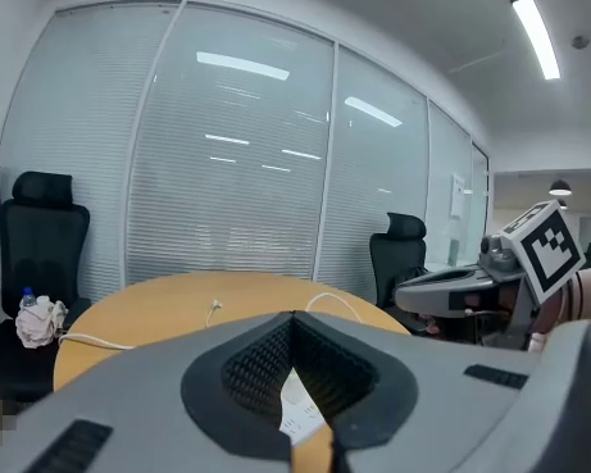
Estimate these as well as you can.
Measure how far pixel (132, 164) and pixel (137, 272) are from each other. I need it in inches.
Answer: 21.7 in
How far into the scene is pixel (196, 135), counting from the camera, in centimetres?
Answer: 83.1 cm
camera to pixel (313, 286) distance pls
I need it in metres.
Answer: 0.946 m
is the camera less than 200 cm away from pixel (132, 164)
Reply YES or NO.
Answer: YES
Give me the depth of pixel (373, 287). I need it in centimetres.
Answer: 140.9 cm
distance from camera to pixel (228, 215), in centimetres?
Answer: 96.4 cm
